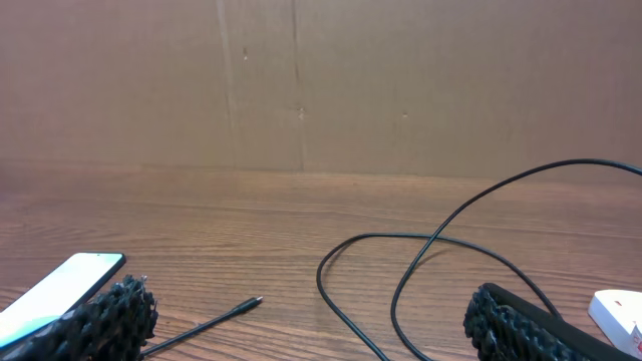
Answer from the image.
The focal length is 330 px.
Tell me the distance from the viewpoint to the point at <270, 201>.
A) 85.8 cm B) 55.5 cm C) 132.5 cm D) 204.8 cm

B)

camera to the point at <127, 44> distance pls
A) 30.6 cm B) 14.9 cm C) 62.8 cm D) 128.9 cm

C)

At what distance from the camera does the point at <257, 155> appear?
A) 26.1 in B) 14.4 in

A)

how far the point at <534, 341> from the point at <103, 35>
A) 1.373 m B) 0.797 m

B)

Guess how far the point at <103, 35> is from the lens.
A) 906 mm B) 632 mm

B)

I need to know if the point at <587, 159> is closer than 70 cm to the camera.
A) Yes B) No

A)

